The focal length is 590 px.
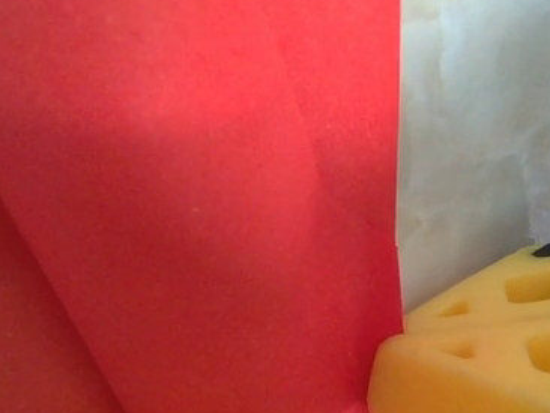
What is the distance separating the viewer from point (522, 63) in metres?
0.113

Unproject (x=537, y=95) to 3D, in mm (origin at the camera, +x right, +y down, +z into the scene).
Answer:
(52, -22, 117)

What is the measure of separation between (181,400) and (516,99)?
0.083 meters

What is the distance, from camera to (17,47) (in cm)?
6.4

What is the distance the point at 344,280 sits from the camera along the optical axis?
9.2cm

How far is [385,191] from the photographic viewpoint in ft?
0.307

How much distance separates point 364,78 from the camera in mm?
89

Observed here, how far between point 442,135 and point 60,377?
71mm

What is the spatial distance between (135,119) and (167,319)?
2.5 centimetres

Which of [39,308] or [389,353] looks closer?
[39,308]

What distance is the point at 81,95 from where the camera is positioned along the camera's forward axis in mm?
68

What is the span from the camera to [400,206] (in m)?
0.099

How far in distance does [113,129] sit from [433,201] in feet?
0.190

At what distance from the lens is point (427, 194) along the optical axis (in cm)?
10.2

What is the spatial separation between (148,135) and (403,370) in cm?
4.9

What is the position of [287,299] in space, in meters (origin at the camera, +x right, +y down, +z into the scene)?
(0.002, 0.014, 0.085)

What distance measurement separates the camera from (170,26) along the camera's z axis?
0.236 ft

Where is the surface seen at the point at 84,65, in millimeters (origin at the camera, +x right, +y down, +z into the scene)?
(-20, -15, 68)

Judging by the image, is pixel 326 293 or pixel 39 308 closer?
pixel 39 308
